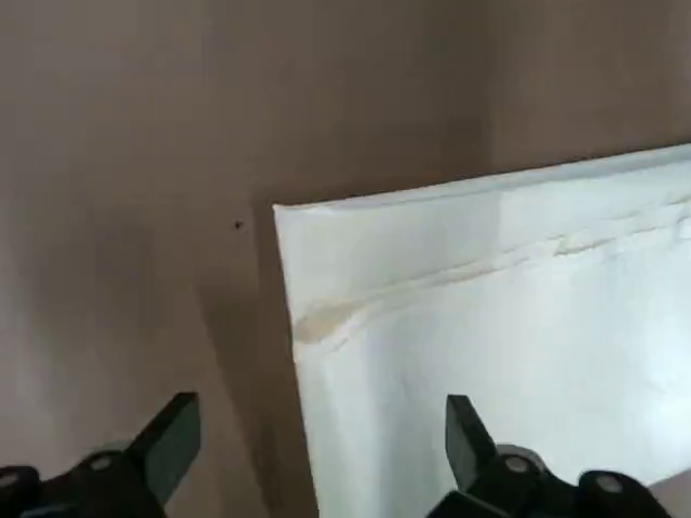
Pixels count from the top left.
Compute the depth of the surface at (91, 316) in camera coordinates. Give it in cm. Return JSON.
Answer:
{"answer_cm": 19.7}
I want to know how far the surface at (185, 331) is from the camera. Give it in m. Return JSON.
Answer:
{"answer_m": 0.212}
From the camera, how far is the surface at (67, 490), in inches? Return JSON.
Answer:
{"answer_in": 3.6}
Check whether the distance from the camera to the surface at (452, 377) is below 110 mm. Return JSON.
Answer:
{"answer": false}
